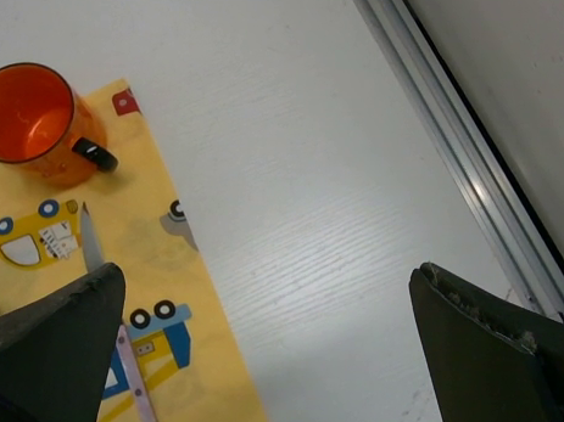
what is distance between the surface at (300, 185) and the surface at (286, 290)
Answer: 95 millimeters
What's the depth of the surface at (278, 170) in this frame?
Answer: 443 millimeters
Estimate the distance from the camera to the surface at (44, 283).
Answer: 421 millimeters
